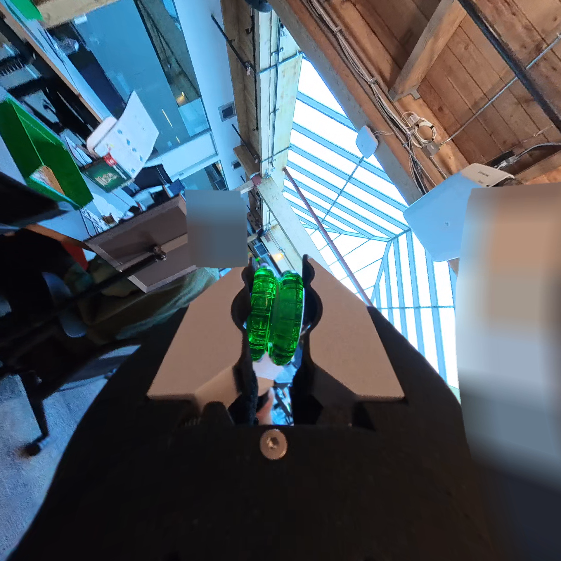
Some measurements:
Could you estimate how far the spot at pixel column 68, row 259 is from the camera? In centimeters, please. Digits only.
94.4

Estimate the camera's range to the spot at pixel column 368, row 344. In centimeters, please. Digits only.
7.8

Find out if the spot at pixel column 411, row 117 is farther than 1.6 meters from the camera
Yes.

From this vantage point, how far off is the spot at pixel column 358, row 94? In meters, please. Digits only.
2.212

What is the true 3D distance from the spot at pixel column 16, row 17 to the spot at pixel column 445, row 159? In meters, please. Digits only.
3.331

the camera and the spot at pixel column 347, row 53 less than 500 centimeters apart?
Yes.

